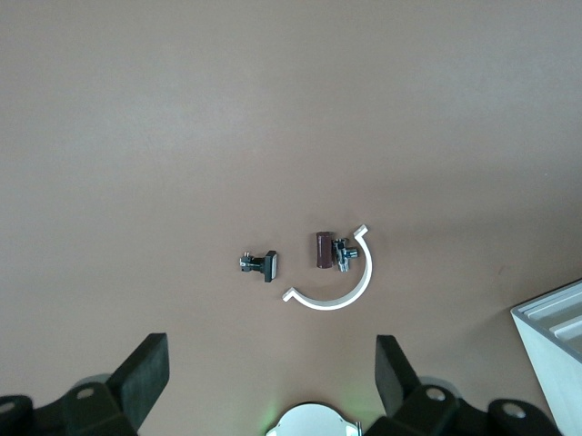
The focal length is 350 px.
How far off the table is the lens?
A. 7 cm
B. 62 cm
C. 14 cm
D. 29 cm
B
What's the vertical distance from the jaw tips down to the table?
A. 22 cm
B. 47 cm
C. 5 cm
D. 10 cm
B
